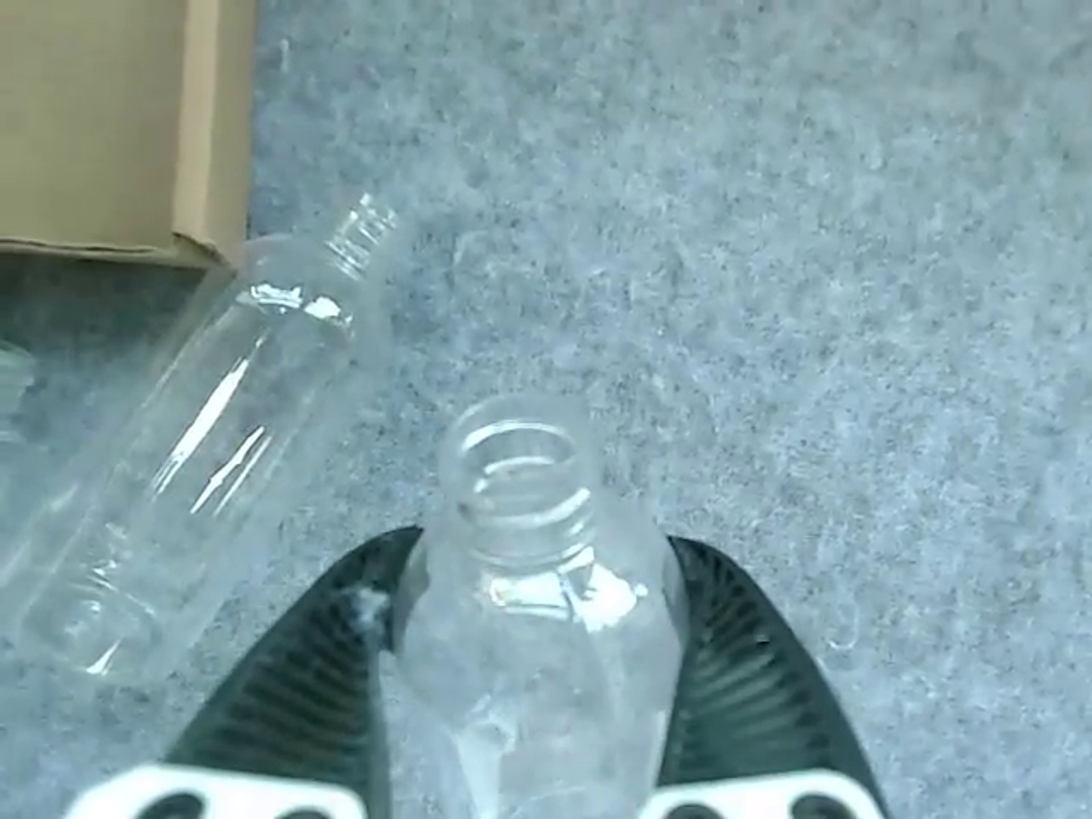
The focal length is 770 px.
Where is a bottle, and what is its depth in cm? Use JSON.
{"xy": [540, 606], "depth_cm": 10.1}
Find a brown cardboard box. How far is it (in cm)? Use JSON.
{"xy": [123, 92], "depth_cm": 17.7}
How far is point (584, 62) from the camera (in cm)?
19.6
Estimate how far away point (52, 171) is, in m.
0.175
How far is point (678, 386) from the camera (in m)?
0.203
